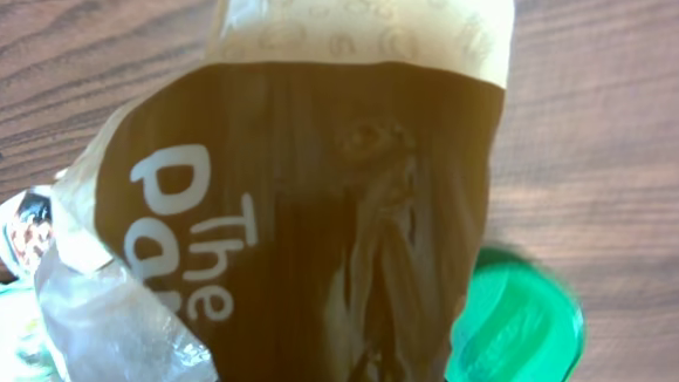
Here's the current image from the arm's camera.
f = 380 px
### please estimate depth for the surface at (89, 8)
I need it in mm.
196

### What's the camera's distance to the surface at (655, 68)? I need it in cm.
21.4

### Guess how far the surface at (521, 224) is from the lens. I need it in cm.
22.7

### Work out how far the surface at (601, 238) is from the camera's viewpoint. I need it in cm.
23.1

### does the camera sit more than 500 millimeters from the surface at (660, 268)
No.

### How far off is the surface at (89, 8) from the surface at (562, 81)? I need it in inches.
10.2

